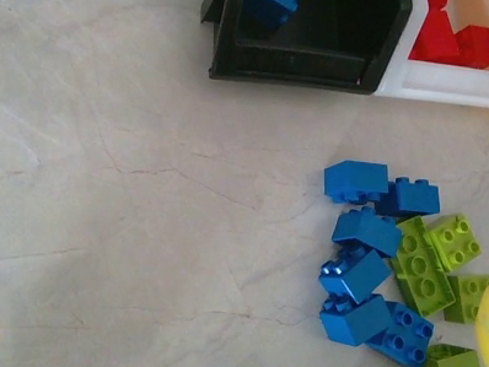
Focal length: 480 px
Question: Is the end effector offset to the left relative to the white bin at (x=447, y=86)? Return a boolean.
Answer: true

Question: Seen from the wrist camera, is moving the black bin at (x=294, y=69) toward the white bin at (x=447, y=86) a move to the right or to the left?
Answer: right

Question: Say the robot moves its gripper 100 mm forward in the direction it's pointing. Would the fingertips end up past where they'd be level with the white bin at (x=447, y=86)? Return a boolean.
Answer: false

